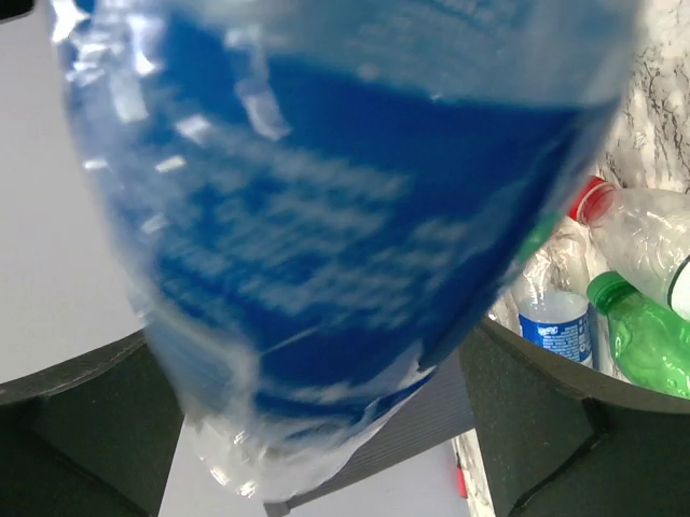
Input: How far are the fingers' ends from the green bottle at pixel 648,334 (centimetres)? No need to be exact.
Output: 21
